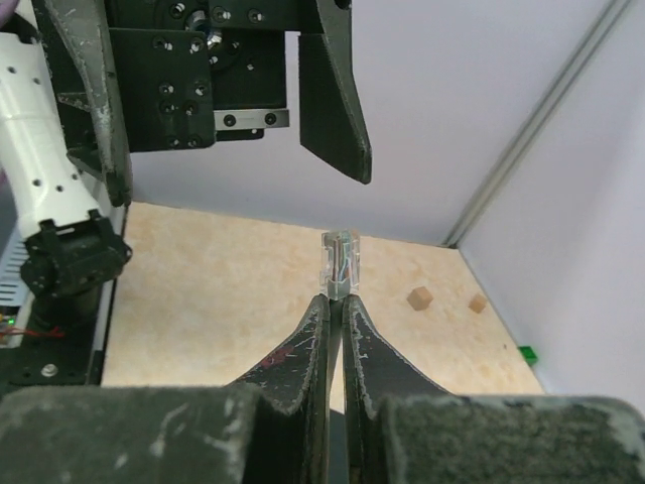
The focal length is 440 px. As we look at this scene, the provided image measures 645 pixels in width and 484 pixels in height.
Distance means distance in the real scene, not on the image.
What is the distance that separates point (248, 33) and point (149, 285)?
1.646ft

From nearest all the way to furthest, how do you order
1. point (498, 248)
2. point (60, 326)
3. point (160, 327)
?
point (60, 326) → point (160, 327) → point (498, 248)

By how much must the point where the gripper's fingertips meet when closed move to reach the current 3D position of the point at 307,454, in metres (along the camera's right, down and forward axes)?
(-0.008, 0.003, -0.099)

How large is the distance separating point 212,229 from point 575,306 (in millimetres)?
664

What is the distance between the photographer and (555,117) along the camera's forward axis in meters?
0.842

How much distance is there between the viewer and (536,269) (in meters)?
0.844

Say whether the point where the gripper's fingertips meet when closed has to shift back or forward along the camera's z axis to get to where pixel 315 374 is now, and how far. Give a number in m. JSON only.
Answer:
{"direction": "back", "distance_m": 0.062}

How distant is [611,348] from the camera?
0.691 m

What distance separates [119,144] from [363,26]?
0.651 m

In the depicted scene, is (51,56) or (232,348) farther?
(232,348)

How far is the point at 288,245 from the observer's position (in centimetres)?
80.7

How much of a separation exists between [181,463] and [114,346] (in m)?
0.579

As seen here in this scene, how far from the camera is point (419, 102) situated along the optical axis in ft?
2.635

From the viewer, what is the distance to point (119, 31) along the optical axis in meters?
0.177

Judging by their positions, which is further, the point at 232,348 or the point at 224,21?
the point at 232,348

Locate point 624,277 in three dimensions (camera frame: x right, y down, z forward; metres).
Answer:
(0.500, 0.059, 0.684)

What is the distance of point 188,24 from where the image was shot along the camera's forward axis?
194 mm

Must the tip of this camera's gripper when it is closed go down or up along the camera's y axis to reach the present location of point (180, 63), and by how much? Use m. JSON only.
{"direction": "up", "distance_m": 0.098}

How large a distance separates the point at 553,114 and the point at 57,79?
35.50 inches

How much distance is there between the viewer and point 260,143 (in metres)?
0.799

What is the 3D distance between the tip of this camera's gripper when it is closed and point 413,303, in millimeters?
679

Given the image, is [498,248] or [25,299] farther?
[498,248]

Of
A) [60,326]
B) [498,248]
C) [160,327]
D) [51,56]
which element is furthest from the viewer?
[498,248]

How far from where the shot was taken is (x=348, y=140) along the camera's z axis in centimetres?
15.9

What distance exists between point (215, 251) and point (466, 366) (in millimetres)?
467

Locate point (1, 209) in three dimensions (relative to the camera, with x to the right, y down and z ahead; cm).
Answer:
(-44.9, -4.6, 63.7)

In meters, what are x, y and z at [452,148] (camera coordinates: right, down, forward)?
(0.270, -0.193, 0.890)
